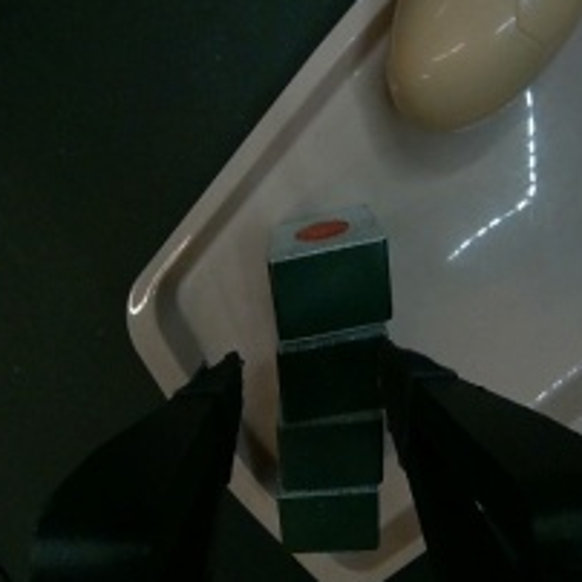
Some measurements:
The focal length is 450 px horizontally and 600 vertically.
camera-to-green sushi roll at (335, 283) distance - 5.5 inches
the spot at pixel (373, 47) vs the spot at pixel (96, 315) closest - The spot at pixel (373, 47)
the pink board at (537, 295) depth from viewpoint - 7.0 inches
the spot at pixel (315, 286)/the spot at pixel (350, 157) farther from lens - The spot at pixel (350, 157)
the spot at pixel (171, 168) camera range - 7.0 inches
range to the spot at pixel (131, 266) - 7.4 inches
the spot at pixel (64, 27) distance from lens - 6.6 inches
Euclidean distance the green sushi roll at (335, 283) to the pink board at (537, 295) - 3.6 inches
